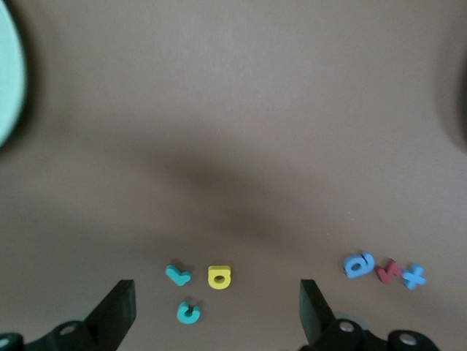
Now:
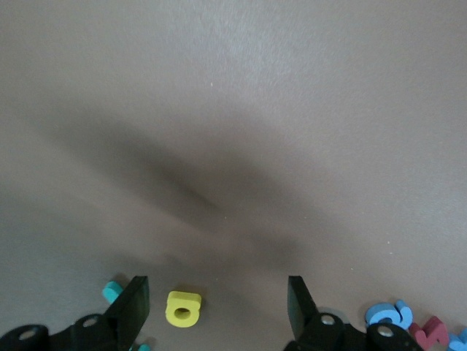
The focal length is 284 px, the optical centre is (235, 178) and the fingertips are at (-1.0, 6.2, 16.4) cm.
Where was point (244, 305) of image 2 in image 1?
[259, 268]
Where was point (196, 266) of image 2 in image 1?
[224, 246]
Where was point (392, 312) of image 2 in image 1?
[360, 259]
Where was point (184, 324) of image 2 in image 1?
[221, 286]
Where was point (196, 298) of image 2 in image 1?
[227, 268]
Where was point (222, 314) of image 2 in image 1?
[245, 276]
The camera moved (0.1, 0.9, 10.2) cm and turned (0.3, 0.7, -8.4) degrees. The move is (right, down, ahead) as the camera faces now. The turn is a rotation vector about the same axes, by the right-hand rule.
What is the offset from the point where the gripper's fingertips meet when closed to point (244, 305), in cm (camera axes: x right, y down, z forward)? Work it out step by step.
In image 1: (259, 268)
Lens distortion: small
With the camera's turn undone = (259, 268) rotated by (-0.3, -0.7, 8.4) degrees = (242, 272)
Parallax in y = 272 - 305 = -33 px
Pixels from centre = 272 - 178 = 94 px
Depth = (focal length * move down - pixels from centre * move ahead) / parallax = (284 * 0.9 - 94 * 10.2) / (-33) = (255.6 - 958.8) / (-33) = -703.2 / (-33) = 21.3 cm
Right of the camera = (x - centre x) * depth / focal length = (244 - 235) * 21.3 / 284 = 0.7 cm
Down from the camera = (y - centre y) * depth / focal length = (305 - 178) * 21.3 / 284 = 9.5 cm
From the fingertips = (right, down, depth) - fingertips = (0.7, 9.5, 21.3) - (-1.0, 6.2, 16.4) = (1.7, 3.3, 4.9) cm
Between the fingers? no
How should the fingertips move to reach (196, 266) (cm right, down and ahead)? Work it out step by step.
In image 1: (224, 246)
Lens distortion: small
With the camera's turn undone = (224, 246) rotated by (-0.3, -0.7, 8.4) degrees = (211, 245)
Parallax in y = 245 - 266 = -21 px
Pixels from centre = 245 - 178 = 67 px
Depth = (focal length * move down - pixels from centre * move ahead) / parallax = (284 * 0.9 - 67 * 10.2) / (-21) = (255.6 - 683.4) / (-21) = -427.8 / (-21) = 20.4 cm
Right of the camera = (x - centre x) * depth / focal length = (196 - 235) * 20.4 / 284 = -2.8 cm
Down from the camera = (y - centre y) * depth / focal length = (266 - 178) * 20.4 / 284 = 6.3 cm
From the fingertips = (right, down, depth) - fingertips = (-2.8, 6.3, 20.4) - (-1.0, 6.2, 16.4) = (-1.8, 0.1, 4.0) cm
Between the fingers? no
